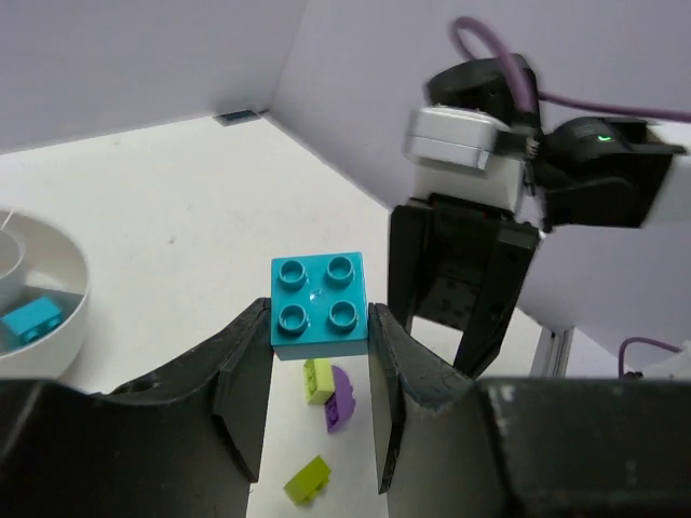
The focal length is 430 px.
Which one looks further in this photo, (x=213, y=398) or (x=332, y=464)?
(x=332, y=464)

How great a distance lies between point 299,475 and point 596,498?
380 mm

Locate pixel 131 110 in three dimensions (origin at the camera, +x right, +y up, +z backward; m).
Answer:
(-0.305, 0.226, -0.622)

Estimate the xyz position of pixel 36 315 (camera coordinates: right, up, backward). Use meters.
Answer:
(-0.218, -0.038, -0.303)

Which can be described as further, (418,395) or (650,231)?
(650,231)

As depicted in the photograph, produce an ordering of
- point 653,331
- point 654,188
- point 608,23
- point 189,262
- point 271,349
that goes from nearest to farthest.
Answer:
point 271,349 < point 654,188 < point 189,262 < point 608,23 < point 653,331

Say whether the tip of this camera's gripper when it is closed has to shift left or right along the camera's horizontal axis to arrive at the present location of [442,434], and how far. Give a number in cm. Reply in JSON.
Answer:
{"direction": "right", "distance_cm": 1.7}

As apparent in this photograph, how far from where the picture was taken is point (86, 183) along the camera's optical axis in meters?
0.529

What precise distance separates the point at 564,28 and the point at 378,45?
11.55 inches

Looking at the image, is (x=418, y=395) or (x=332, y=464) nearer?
(x=418, y=395)

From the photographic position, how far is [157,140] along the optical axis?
648 mm

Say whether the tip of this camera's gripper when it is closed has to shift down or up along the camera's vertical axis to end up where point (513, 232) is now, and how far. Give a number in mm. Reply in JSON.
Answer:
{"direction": "up", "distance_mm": 33}

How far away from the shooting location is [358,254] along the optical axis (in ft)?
0.480

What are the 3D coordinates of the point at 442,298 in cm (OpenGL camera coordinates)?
(7.0, -2.4, -28.6)

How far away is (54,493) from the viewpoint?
0.038 metres

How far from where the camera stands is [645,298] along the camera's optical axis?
69.7 cm

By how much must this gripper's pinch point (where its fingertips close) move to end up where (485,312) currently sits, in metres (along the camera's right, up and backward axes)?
(0.089, -0.011, -0.091)

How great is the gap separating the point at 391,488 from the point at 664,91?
0.725 meters

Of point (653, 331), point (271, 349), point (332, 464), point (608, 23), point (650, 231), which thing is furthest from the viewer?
point (653, 331)

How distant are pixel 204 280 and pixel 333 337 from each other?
0.403 m

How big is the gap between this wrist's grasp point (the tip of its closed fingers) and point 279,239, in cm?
46.9

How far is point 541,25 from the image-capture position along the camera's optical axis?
2.028 ft

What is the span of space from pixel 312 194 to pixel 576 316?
1.715 ft

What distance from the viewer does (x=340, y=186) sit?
30.76 inches

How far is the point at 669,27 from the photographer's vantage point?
55.3 cm

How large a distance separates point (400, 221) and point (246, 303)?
1.010 ft

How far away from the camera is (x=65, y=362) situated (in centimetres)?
33.9
